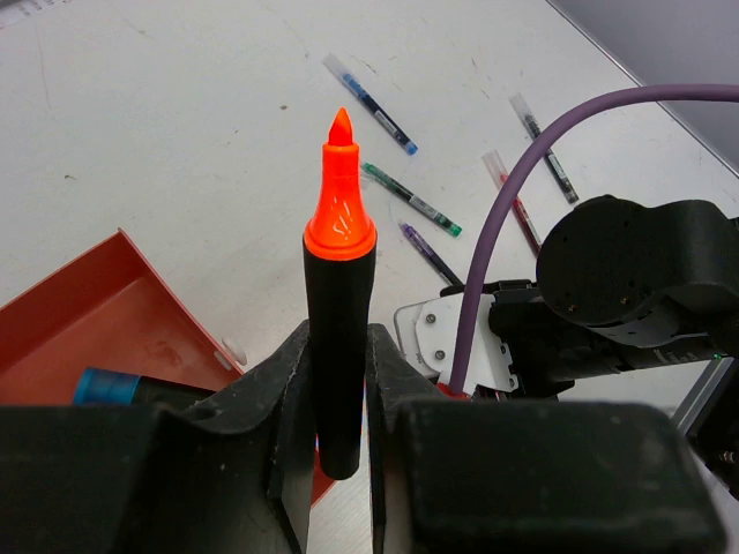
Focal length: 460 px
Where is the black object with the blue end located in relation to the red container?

Inside the red container

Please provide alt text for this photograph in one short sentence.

A robotic gripper holds a black and orange marker above a white table with scattered pens and a red bin.

Distance from camera: which is greater, the spot at pixel (193,112) or the spot at pixel (345,494)?

the spot at pixel (193,112)

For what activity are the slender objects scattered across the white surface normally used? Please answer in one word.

Writing

Depth of the spot at pixel (171,106) from the viewer? Answer in metres.

0.433 m

which one is more distant the point at pixel (110,384) or the orange highlighter at pixel (338,289)

the point at pixel (110,384)

